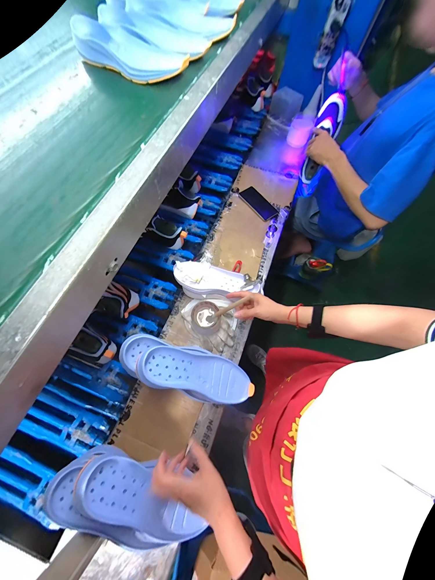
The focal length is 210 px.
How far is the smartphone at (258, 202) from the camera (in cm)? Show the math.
Edge pixels: (244, 189), (273, 218)
True size parallel to the image plane ≈ 15.8 cm
Size in the image = √((273 − 244)² + (218 − 189)²) = 41 px
Distance = focal length × true size ÷ size in the image = 210 × 15.8 ÷ 41 = 80.9 cm
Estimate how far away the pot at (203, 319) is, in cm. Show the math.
Edge pixels: (206, 300), (206, 336)
True size parallel to the image plane ≈ 10.2 cm
Size in the image = 336 − 300 = 36 px
Distance = focal length × true size ÷ size in the image = 210 × 10.2 ÷ 36 = 59.5 cm
